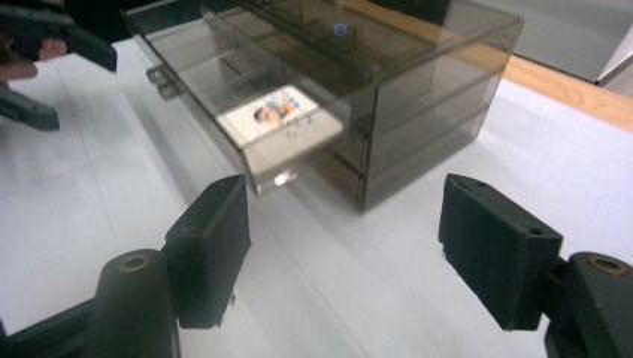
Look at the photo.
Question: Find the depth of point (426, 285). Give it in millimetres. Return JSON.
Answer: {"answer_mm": 192}

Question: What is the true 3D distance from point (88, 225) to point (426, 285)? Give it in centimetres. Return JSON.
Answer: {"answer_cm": 23.5}

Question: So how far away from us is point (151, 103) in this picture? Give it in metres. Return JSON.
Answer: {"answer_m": 0.341}

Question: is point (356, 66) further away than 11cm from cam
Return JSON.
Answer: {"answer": true}

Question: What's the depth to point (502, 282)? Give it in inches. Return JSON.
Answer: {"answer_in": 2.9}

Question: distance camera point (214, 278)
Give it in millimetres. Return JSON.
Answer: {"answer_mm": 71}

